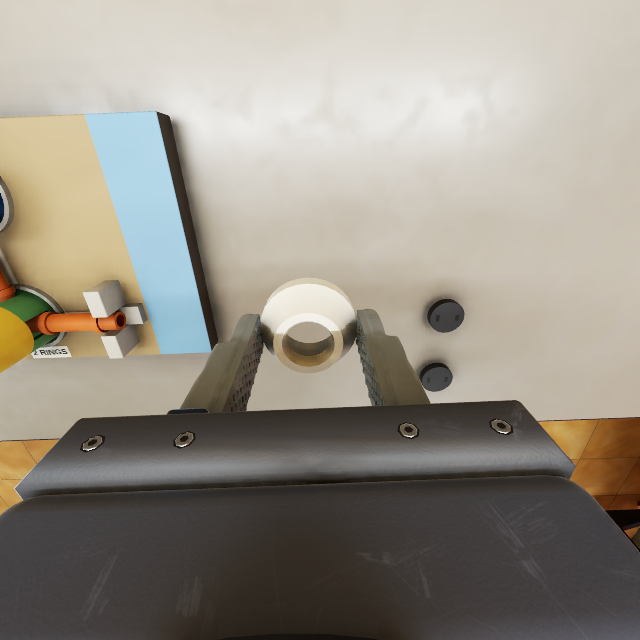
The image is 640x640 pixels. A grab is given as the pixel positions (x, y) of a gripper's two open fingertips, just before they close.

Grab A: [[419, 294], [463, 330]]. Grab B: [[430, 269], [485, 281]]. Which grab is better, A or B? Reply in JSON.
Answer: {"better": "A", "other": "misses"}

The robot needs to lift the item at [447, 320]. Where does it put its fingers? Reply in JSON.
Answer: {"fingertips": [[419, 329], [466, 294]]}

